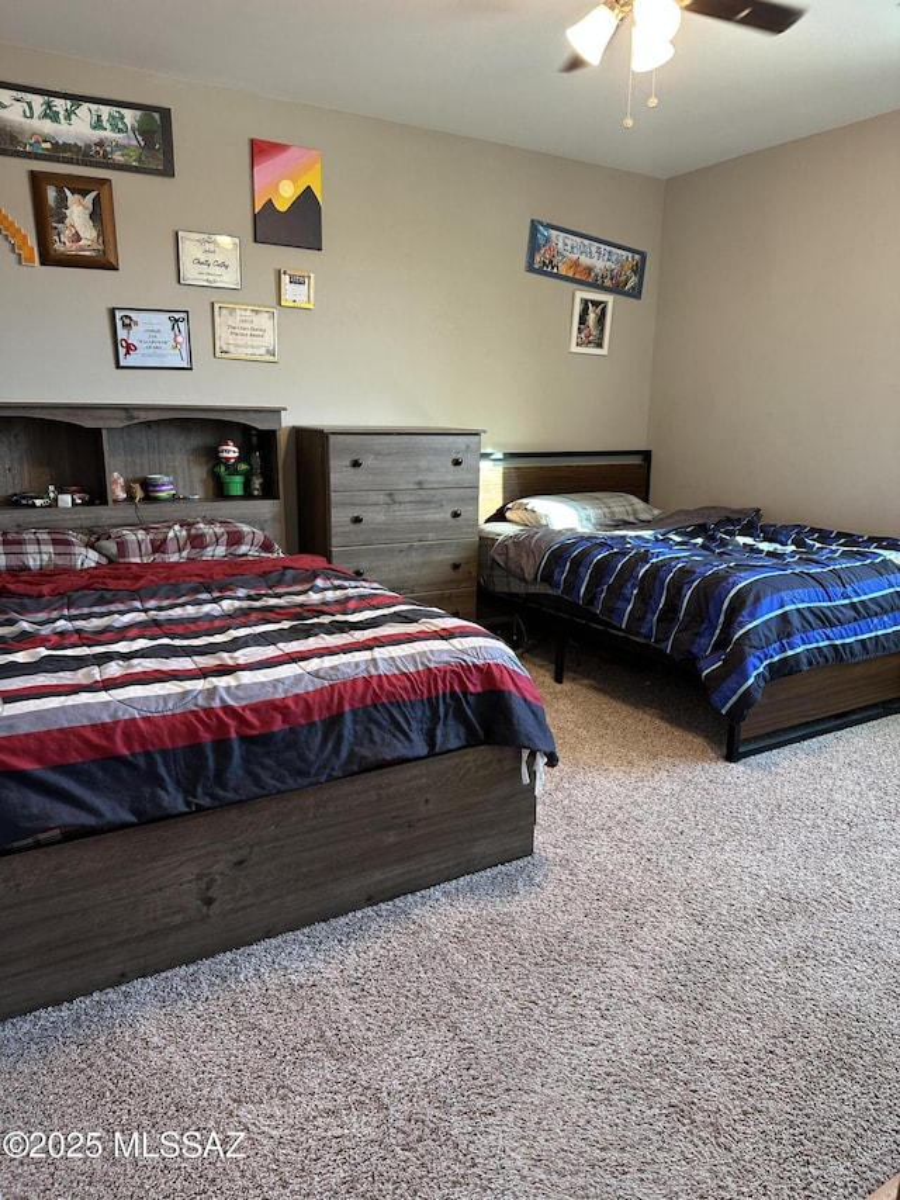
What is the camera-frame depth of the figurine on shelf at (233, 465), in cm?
393.4
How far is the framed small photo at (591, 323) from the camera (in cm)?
493.0
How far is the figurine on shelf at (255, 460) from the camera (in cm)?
403.5
